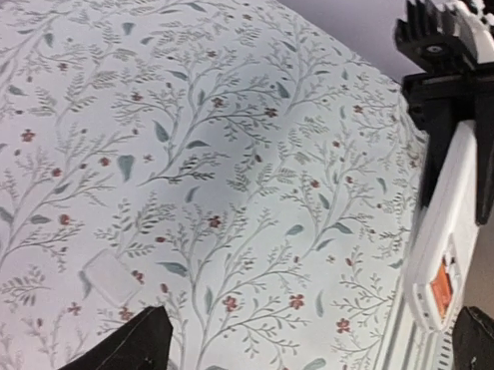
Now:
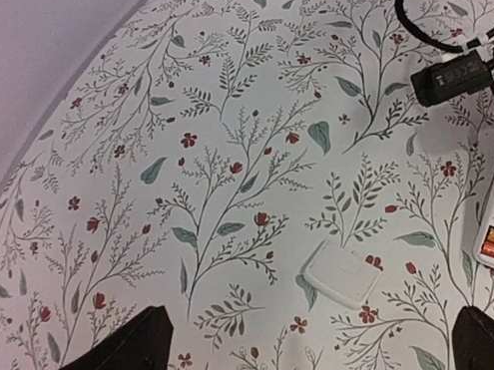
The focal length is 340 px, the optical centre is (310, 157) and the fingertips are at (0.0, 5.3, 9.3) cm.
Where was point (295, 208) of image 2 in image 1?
[91, 219]
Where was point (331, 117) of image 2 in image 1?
[139, 154]
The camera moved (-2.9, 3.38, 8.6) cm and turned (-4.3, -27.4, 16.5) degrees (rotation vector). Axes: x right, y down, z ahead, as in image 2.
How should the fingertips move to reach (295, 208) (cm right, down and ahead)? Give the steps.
In image 1: (91, 219)
Lens distortion: too large to triangulate
Depth by eye ≈ 26.7 cm
Right of the camera = (x - centre x) * depth / focal length = (295 - 310) * 26.7 / 340 = -1.2 cm
Down from the camera = (y - centre y) * depth / focal length = (208 - 157) * 26.7 / 340 = 4.0 cm
Offset = (right, down, depth) - fingertips = (-1.2, 4.0, 26.7) - (0.0, 5.3, 9.3) = (-1.2, -1.3, 17.4) cm
Between the fingers? no
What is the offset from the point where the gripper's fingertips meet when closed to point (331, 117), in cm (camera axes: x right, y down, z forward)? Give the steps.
In image 1: (139, 154)
Lens distortion: too large to triangulate
Depth by eye ≈ 30.6 cm
Right of the camera = (x - centre x) * depth / focal length = (331 - 310) * 30.6 / 340 = 1.9 cm
Down from the camera = (y - centre y) * depth / focal length = (117 - 157) * 30.6 / 340 = -3.6 cm
Offset = (right, down, depth) - fingertips = (1.9, -3.6, 30.6) - (0.0, 5.3, 9.3) = (1.9, -8.9, 21.3) cm
Between the fingers? no
